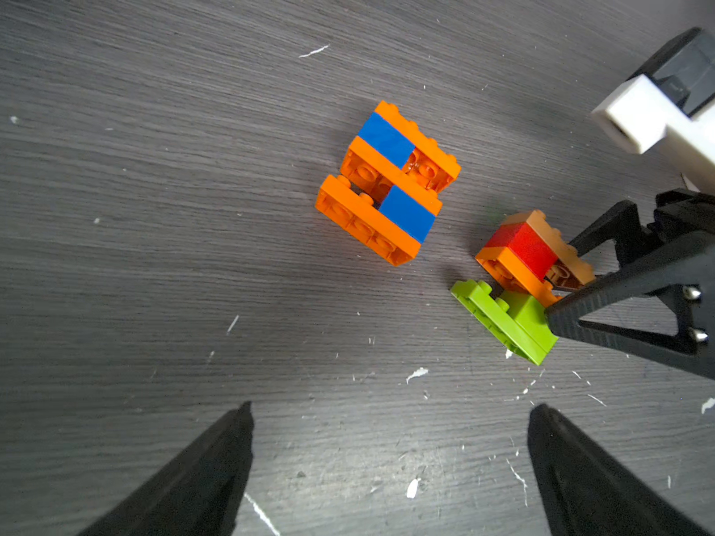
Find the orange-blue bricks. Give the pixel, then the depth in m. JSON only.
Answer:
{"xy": [385, 181], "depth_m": 0.174}

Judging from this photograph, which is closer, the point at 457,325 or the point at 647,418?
the point at 457,325

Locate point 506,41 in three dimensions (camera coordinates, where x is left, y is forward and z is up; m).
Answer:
(-0.137, 0.258, 0.195)

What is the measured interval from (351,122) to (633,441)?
1.068ft

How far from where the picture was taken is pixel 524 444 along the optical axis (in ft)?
0.668

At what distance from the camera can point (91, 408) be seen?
0.149 m

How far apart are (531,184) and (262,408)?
0.824 ft

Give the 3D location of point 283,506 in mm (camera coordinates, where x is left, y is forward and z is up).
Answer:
(38, 162, -116)

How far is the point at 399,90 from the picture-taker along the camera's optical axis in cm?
21.9

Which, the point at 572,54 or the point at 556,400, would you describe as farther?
the point at 572,54

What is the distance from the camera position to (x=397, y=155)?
174 millimetres

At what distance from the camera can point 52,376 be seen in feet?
0.484

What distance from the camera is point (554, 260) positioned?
0.614 feet

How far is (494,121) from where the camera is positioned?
240 millimetres

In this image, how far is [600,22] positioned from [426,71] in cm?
25.7

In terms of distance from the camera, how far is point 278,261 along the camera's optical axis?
0.588 feet

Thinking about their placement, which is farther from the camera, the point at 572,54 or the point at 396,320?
the point at 572,54

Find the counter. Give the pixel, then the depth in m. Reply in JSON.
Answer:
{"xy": [135, 232], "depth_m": 0.163}
